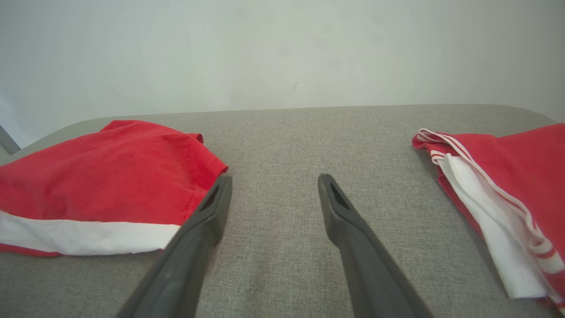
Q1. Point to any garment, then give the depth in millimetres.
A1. [96, 181], 182mm

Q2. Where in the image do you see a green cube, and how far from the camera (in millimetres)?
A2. I can't spot any green cube.

